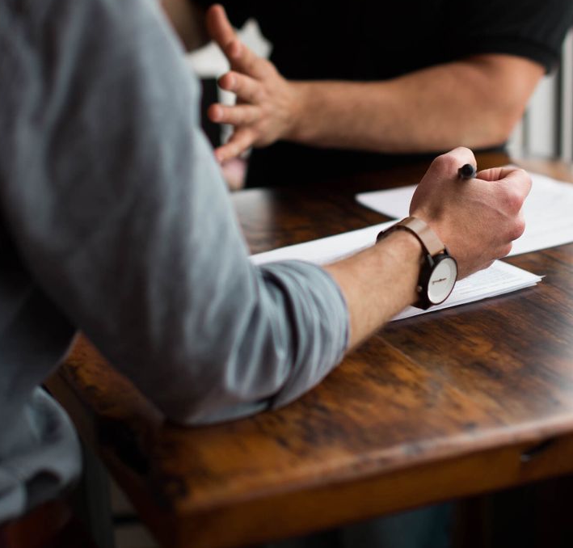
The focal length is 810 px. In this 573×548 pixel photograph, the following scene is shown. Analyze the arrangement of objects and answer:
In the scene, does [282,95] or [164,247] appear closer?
[164,247]

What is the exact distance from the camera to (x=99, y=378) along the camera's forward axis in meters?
0.81

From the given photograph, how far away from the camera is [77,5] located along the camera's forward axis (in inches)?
21.3

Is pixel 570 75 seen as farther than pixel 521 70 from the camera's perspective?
Yes

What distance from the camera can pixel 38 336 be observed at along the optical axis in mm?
673

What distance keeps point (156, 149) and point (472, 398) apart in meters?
0.36

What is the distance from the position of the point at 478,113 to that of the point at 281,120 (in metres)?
0.40

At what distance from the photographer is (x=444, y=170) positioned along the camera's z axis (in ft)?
2.93

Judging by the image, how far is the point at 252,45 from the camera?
4374 mm

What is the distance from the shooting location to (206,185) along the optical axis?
2.01ft

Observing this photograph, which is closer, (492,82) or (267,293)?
(267,293)

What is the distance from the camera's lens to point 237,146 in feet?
4.31

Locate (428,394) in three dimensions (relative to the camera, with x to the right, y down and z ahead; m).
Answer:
(0.13, 0.11, 0.74)

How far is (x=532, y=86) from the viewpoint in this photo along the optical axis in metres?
1.56

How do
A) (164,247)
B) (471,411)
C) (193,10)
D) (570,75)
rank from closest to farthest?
(164,247) → (471,411) → (193,10) → (570,75)

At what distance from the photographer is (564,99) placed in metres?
2.50

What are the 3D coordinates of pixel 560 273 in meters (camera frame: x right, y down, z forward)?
(0.34, 0.00, 1.01)

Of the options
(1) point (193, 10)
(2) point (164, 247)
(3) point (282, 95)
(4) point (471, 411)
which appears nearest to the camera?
(2) point (164, 247)

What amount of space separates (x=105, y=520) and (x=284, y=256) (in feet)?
1.60

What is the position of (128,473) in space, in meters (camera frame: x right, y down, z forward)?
(-0.13, 0.16, 0.67)

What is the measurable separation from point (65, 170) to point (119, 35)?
0.10 m

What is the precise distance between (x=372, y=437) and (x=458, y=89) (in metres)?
1.00

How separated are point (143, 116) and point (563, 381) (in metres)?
0.46
